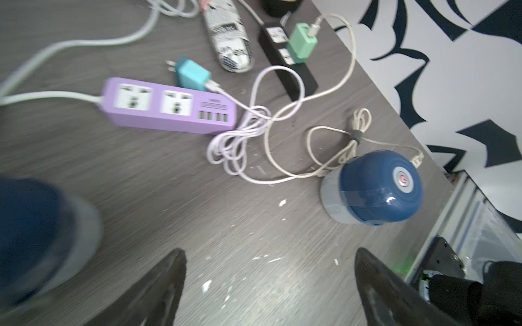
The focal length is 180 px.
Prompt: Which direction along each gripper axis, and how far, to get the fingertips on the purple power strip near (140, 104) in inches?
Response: Left 6.1 inches, then up 1.6 inches, then forward 6.5 inches

